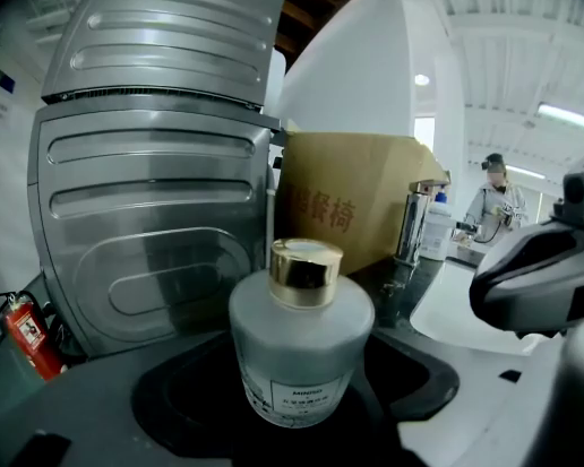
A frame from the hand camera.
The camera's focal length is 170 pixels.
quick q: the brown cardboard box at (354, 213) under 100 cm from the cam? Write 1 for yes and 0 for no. 1
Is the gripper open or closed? Partly open, around a bottle
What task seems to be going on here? Picking up or moving a bottle
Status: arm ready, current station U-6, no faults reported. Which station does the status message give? The status message gives station U-6.
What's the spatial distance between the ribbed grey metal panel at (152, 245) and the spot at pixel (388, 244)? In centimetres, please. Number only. 52.4
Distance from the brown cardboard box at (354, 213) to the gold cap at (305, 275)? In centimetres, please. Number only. 42.0
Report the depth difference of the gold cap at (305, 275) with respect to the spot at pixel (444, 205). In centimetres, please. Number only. -27.0
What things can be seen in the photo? There is a frosted bottle with a gold cap, ribbed grey metal panels, a cardboard box, a chrome tap, a white basin, a red fire extinguisher and a person in the background.
